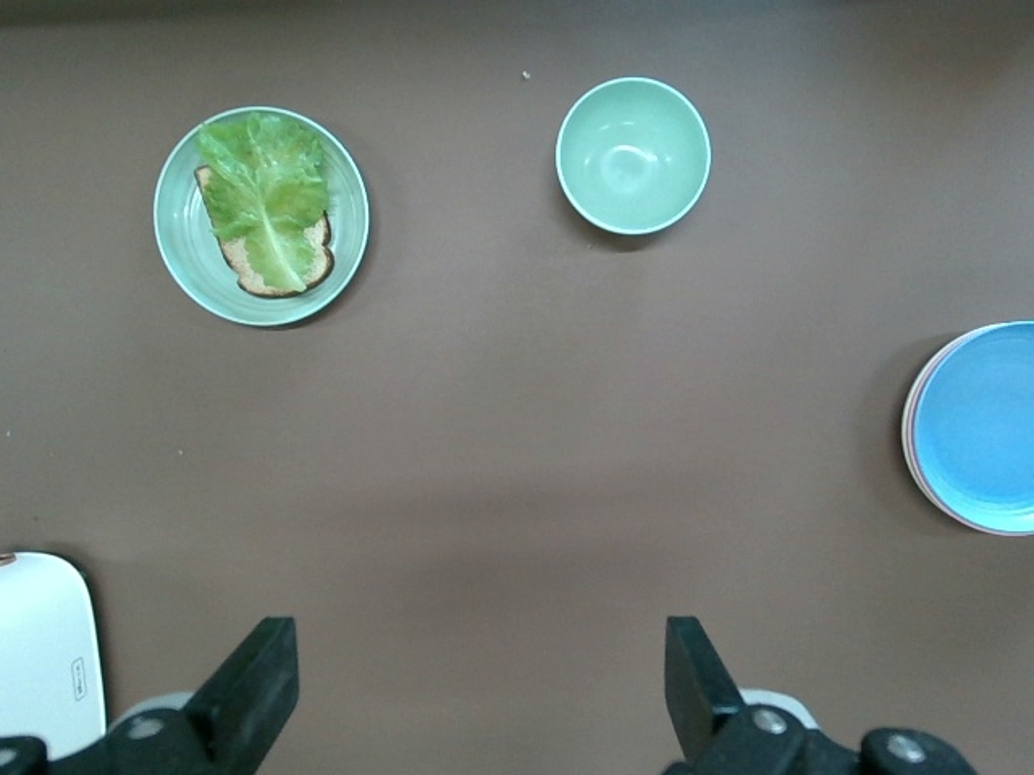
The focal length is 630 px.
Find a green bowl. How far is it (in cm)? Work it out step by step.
Position in the image: (634, 146)
Edge pixels: (633, 78), (633, 233)
Size in the image = 233 − 78 = 155 px
True size ≈ 13.5 cm
Distance = focal length × true size / size in the image = 630 × 13.5 / 155 = 54.9 cm
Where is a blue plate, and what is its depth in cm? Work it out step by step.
Position in the image: (975, 404)
Edge pixels: (972, 335), (972, 525)
Size in the image = 525 − 335 = 190 px
True size ≈ 17.7 cm
Distance = focal length × true size / size in the image = 630 × 17.7 / 190 = 58.7 cm
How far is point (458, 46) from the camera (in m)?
0.59
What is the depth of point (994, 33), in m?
0.58
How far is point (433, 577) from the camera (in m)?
0.62
